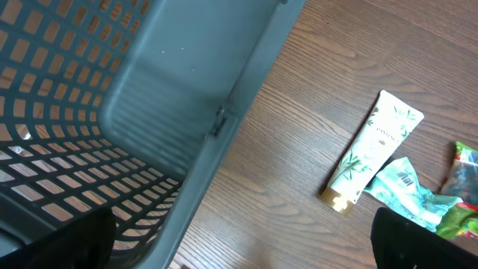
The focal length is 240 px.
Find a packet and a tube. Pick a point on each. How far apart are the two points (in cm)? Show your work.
Packet: at (396, 187), depth ≈ 37.8 cm
Tube: at (393, 119), depth ≈ 39.0 cm
Difference in the image plane ≈ 10.9 cm
Depth difference = 39.0 - 37.8 = 1.2 cm
Total distance = sqrt(difference in the image plane^2 + depth difference^2) = sqrt(10.9^2 + 1.2^2) = 11.0 cm
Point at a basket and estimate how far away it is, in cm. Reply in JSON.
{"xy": [133, 75], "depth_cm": 46.3}
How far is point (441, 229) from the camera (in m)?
0.380
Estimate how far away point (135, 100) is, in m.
0.461
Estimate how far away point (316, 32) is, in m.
0.428
